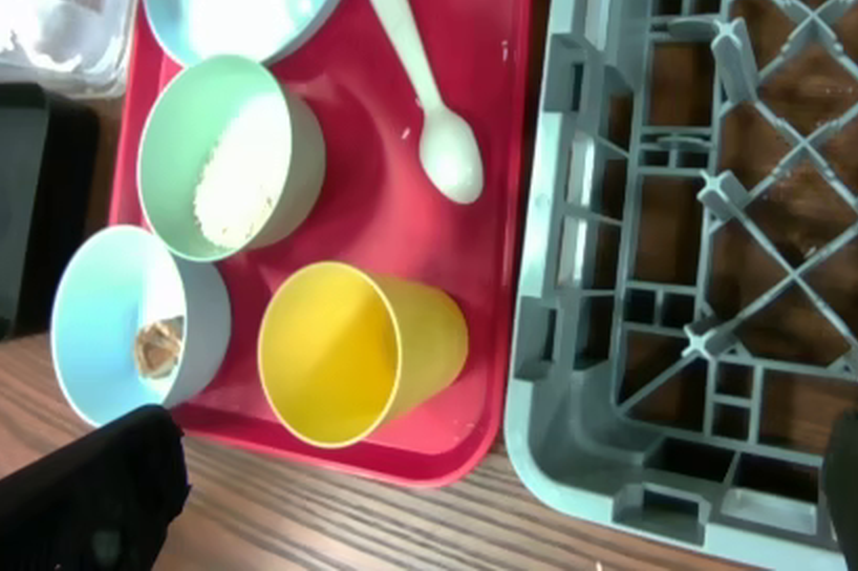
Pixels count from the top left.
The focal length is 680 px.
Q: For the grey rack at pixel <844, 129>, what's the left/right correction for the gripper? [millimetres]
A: 147mm right.
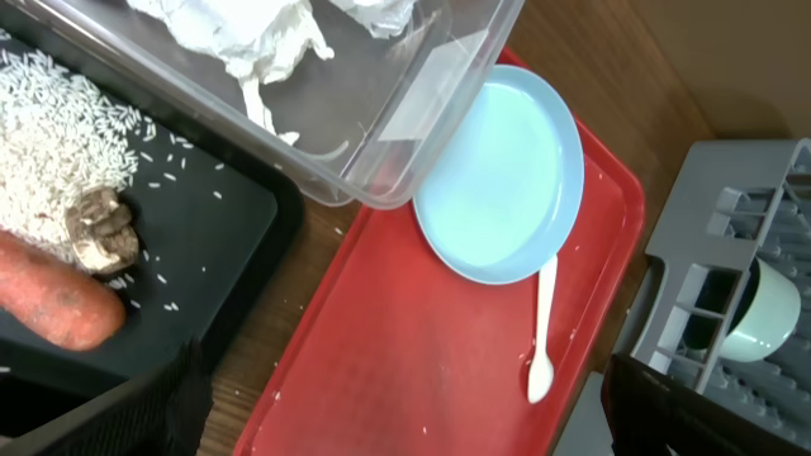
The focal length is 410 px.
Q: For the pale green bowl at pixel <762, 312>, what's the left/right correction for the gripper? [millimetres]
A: 331mm right.
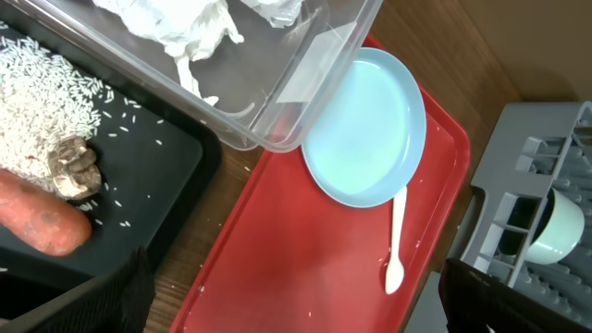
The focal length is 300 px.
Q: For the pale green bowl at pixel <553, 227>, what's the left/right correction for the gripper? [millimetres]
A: 328mm right.
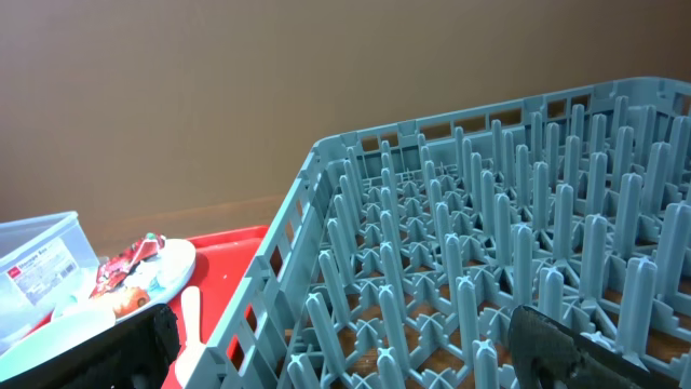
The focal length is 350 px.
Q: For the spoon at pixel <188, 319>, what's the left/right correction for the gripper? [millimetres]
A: 176mm left.
